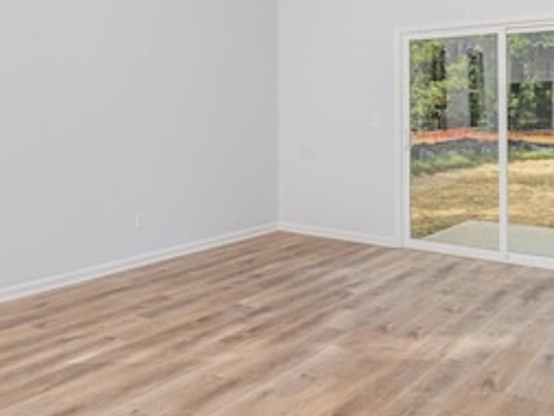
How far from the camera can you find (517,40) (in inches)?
193

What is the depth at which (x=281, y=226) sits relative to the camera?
6.53m

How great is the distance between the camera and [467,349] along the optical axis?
3.45 meters

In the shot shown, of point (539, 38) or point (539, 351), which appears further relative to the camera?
point (539, 38)

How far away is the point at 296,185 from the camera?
20.9 feet

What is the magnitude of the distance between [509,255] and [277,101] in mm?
2661

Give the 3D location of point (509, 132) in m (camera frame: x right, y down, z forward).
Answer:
(1.87, -0.63, 5.04)

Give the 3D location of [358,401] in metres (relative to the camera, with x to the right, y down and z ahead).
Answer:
(0.35, 0.81, 2.87)

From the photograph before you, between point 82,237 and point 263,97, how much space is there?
94.3 inches

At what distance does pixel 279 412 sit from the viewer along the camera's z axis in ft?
9.11

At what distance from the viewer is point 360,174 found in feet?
19.4

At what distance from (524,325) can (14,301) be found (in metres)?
3.19

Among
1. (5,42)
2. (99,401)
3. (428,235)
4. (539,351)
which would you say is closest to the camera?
(99,401)

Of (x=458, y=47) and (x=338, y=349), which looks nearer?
(x=338, y=349)

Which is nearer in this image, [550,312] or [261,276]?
[550,312]

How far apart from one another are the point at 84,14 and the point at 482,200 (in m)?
3.52

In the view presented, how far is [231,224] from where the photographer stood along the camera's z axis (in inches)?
236

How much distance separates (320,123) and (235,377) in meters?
3.48

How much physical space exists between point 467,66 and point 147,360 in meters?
3.56

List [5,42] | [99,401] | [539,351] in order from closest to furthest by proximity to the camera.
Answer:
[99,401] < [539,351] < [5,42]

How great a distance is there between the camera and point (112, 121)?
15.8 feet

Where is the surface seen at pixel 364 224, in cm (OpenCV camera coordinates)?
(82, 12, 596)

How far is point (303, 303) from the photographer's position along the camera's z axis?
422 centimetres
